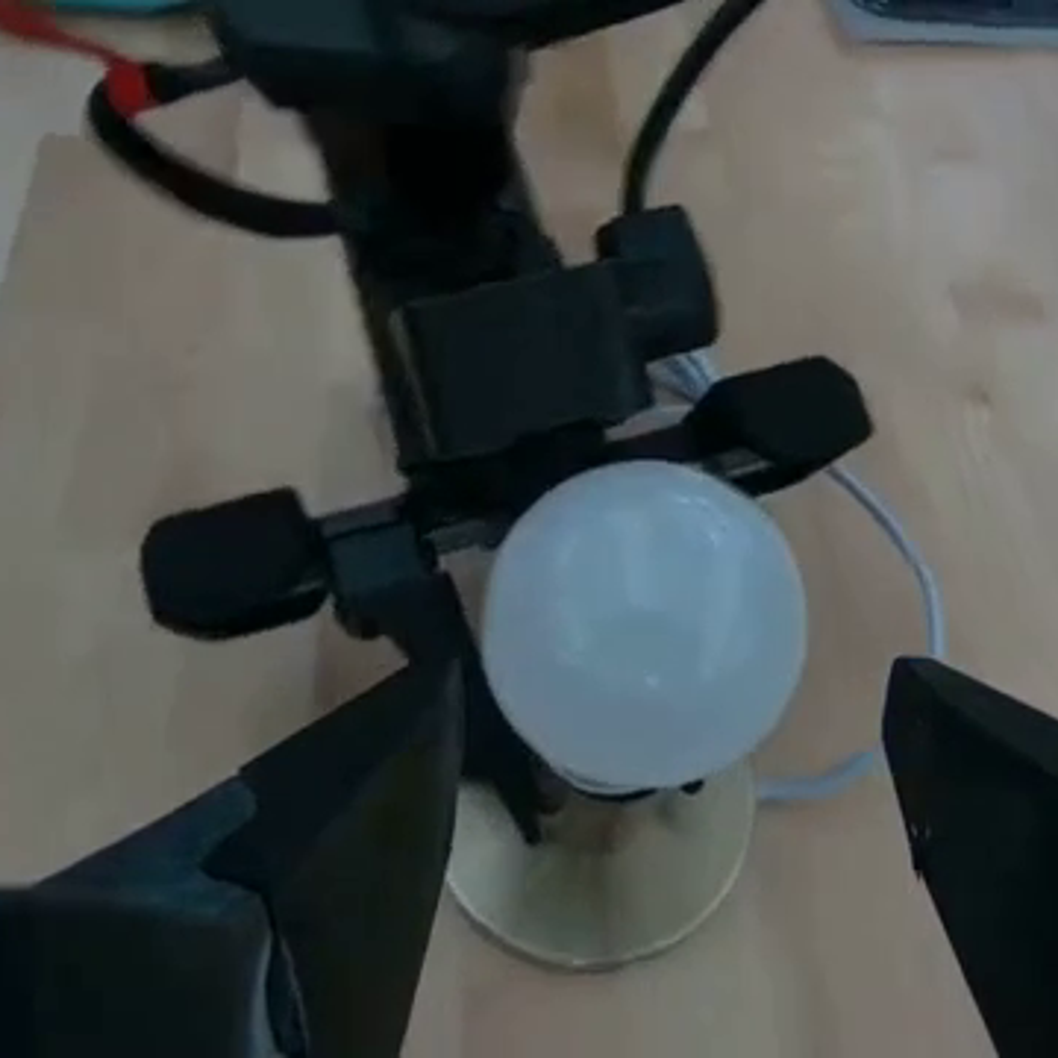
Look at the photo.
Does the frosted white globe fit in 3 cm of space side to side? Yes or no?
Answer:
No.
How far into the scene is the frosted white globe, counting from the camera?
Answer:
About 16.1 cm.
